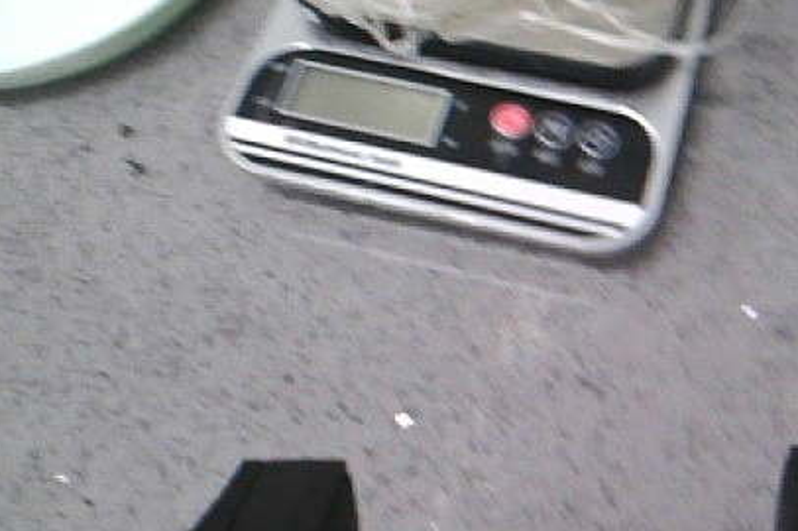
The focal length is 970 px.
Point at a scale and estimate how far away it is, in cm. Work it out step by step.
Pixel: (535, 136)
Edges: (240, 84), (674, 162)
Span in the image = √((674 − 240)² + (162 − 84)²) = 441 px
True span ≈ 14.9 cm
Depth = focal length × true span ÷ span in the image = 970 × 14.9 ÷ 441 = 32.8 cm
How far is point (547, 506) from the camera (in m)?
0.281
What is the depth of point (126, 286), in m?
0.321
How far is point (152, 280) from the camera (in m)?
0.322
